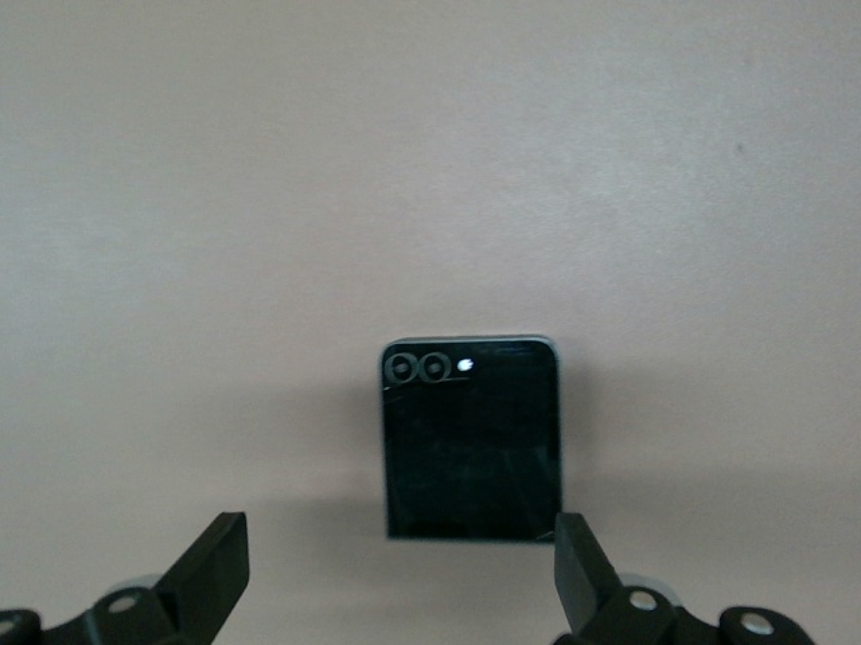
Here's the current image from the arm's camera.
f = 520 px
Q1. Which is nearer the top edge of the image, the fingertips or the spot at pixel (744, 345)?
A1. the spot at pixel (744, 345)

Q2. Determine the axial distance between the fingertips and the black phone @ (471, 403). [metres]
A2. 0.042 m

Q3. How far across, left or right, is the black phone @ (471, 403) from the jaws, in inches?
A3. 1.0 in right

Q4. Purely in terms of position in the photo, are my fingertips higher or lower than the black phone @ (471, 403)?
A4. lower

